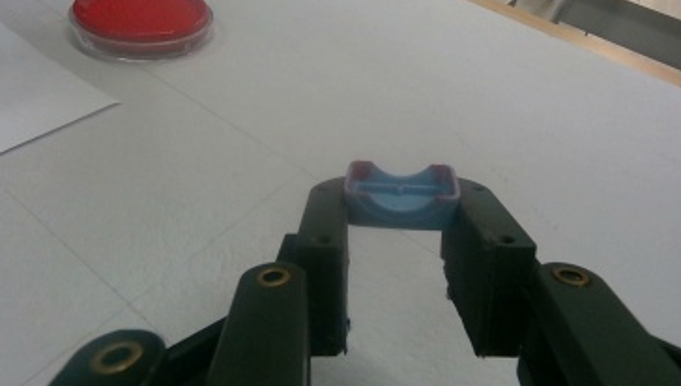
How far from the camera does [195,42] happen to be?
25.4 cm

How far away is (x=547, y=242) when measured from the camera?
7.40 inches

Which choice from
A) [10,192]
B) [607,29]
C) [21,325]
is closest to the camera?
[21,325]

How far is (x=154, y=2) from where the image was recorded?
0.265 metres

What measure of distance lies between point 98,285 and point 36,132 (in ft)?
0.304

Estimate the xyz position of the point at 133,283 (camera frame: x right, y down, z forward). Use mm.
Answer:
(-73, 32, 147)

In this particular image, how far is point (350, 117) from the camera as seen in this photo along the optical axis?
0.765 ft

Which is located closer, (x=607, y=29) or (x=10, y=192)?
(x=10, y=192)

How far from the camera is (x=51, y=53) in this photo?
0.233 metres

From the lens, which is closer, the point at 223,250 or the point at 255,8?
the point at 223,250

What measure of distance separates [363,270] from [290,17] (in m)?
0.222

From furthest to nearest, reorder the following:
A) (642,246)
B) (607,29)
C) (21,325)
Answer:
(607,29) → (642,246) → (21,325)

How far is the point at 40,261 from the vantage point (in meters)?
0.149

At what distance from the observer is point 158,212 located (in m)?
0.170

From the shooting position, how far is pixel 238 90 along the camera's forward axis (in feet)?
0.769

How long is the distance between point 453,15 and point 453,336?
299 mm

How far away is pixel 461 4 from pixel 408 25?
0.278ft

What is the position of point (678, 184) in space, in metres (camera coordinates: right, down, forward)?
(0.205, -0.005, 0.235)

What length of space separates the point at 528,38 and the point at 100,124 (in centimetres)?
33.1

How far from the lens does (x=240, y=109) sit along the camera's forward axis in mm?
223

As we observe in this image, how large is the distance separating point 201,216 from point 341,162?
7.2cm

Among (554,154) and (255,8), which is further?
(255,8)

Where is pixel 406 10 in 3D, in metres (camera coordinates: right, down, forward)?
(0.058, -0.158, 0.348)
